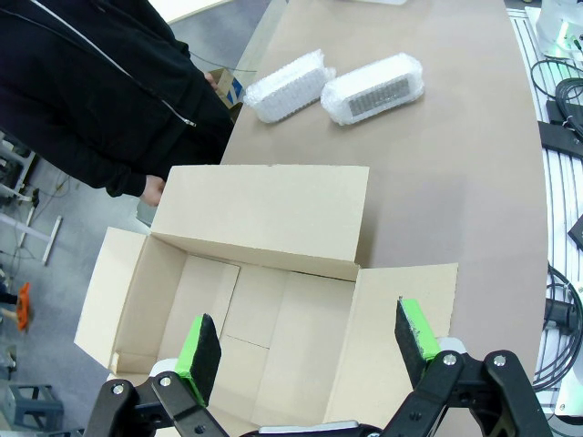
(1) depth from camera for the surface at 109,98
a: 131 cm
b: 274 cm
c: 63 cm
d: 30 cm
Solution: c: 63 cm
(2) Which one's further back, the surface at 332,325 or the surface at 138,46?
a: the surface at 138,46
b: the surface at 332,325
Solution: a: the surface at 138,46
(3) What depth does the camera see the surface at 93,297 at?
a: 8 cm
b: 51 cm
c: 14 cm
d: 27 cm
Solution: b: 51 cm
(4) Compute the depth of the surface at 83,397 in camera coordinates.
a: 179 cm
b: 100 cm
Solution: a: 179 cm
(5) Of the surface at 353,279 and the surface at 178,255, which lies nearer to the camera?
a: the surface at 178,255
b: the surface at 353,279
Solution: b: the surface at 353,279
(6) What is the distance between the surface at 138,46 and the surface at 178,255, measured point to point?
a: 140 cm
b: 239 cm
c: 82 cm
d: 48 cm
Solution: d: 48 cm
